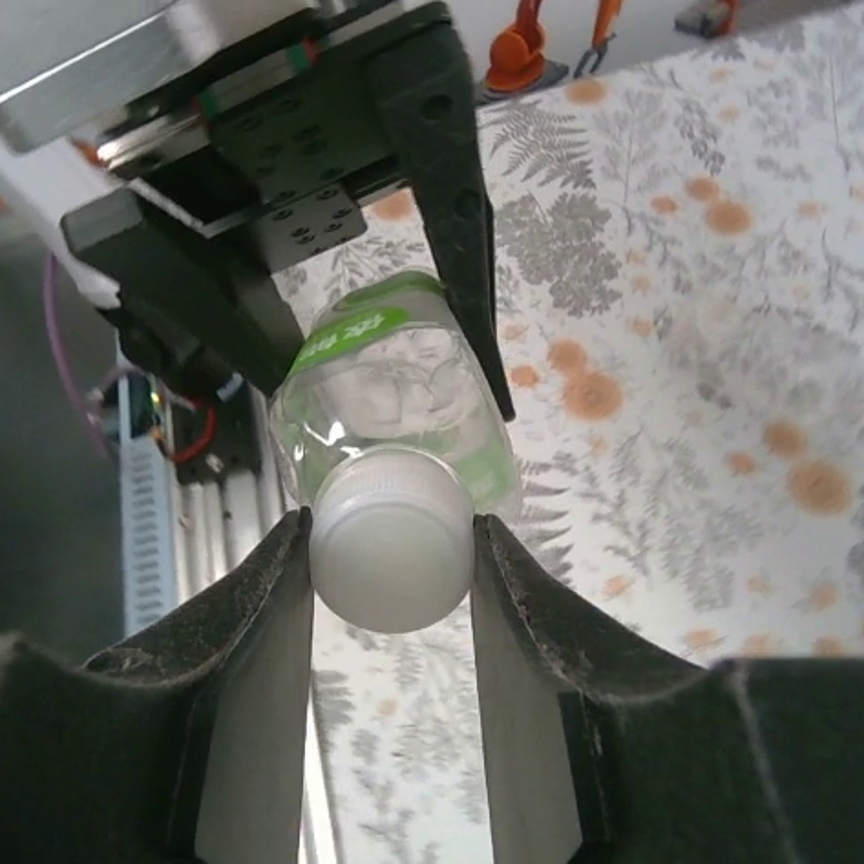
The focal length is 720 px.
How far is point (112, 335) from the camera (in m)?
0.68
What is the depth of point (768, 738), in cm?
3.5
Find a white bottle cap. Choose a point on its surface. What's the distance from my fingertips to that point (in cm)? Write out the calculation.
Where the fingertips would meet: at (397, 528), depth: about 14.9 cm
White bottle cap: at (388, 539), depth: about 13.2 cm
Forward = object depth - fingertip depth = 13.2 - 14.9 = -1.7 cm
Right of the fingertips: about -0.1 cm
Down from the fingertips: about 0.0 cm
Straight-line distance = sqrt(forward^2 + right^2 + down^2) = sqrt((-1.7)^2 + (-0.1)^2 + 0.0^2) = 1.7 cm
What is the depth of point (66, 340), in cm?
68.8
